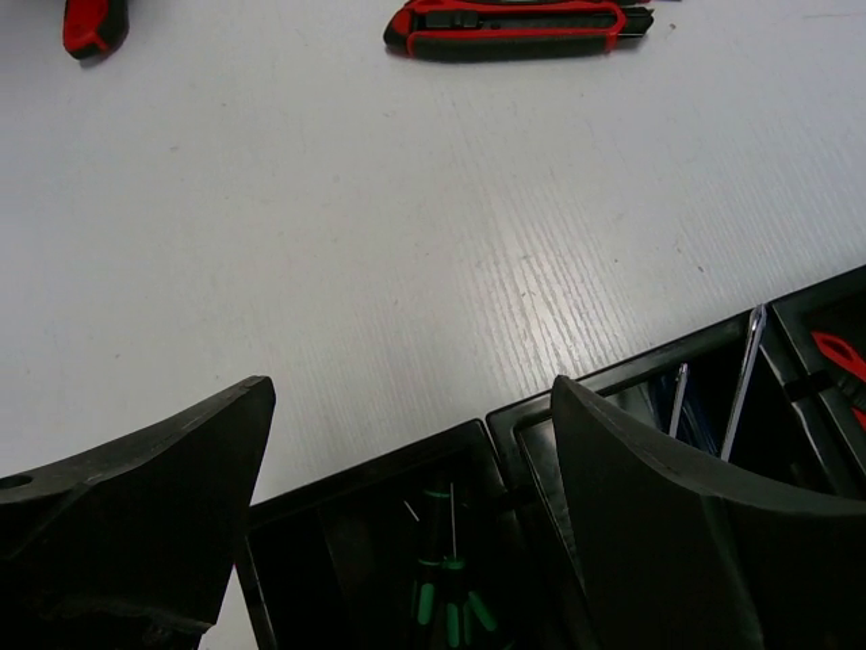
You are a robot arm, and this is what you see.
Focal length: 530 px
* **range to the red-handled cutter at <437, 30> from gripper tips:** 268mm
